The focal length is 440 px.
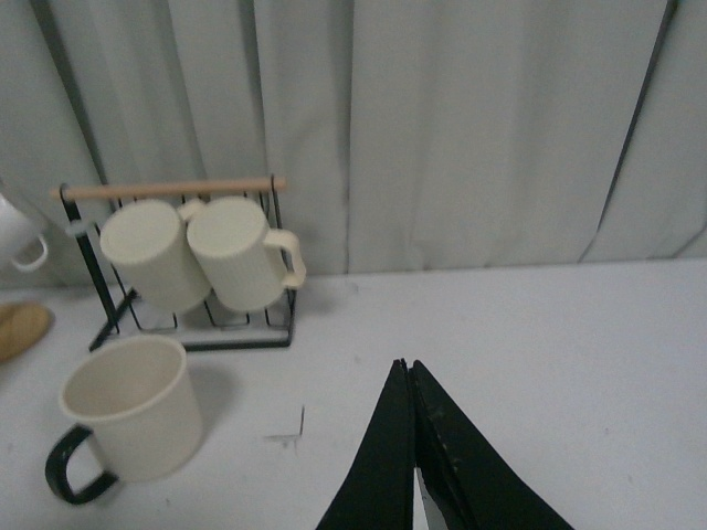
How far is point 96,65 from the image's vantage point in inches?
18.13

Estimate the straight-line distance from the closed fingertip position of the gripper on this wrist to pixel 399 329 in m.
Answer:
0.427

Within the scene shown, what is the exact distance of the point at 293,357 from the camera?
1.592 feet

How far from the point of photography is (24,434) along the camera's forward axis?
1.328 feet

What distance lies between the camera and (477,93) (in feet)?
1.551

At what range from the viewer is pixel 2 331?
0.523m

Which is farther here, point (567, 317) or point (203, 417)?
point (567, 317)

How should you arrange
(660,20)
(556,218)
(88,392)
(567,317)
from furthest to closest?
(556,218) → (567,317) → (660,20) → (88,392)

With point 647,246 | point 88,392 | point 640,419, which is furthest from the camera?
point 647,246

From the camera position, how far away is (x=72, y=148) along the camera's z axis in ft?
1.605

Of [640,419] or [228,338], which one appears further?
[228,338]

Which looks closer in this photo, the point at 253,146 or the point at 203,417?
the point at 203,417

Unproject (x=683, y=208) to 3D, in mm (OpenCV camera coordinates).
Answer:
(431, -82, 570)

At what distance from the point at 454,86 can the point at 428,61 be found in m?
0.040

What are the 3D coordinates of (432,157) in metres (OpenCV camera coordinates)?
(0.091, -0.132, 0.512)

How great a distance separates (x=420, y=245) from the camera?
595mm

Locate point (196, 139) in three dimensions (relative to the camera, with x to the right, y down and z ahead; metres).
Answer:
(-0.180, -0.149, 0.498)

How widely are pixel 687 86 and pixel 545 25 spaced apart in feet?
0.575

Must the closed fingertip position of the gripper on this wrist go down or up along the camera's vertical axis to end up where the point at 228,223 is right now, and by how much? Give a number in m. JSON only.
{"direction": "up", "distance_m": 0.067}

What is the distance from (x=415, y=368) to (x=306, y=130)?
0.441 m

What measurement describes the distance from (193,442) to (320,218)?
300 millimetres

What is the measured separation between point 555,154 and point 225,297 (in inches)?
16.12

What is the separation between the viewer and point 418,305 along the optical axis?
1.845ft

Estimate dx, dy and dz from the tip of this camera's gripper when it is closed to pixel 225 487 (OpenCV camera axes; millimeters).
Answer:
(-112, 154, 254)

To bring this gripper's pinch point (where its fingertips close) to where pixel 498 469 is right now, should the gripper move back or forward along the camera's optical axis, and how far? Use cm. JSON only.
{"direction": "back", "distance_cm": 3.4}

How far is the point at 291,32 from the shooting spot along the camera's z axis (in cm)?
43.0

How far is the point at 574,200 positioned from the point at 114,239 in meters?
0.527
